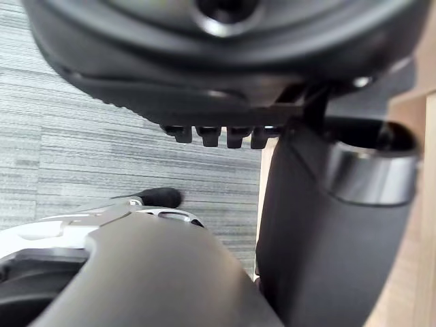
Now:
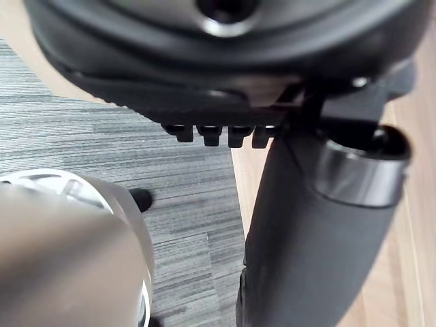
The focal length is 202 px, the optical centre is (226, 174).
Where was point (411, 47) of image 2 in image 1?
on the gripper
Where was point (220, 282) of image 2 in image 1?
hidden
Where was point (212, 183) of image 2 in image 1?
[237, 195]
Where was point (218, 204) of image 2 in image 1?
[238, 216]
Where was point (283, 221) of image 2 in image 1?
on the gripper
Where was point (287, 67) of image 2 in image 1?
on the gripper
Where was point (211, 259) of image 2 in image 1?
hidden
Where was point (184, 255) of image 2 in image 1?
hidden
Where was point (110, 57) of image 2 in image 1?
on the gripper
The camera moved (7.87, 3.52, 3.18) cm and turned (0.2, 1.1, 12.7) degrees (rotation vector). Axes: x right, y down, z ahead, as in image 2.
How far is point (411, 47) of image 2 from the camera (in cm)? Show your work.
Same point in image 1: it moves with the camera, so can't triangulate
Estimated depth ≈ 3.8 cm
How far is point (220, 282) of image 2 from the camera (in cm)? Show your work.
Same point in image 1: hidden, so can't triangulate
Estimated depth ≈ 60.0 cm
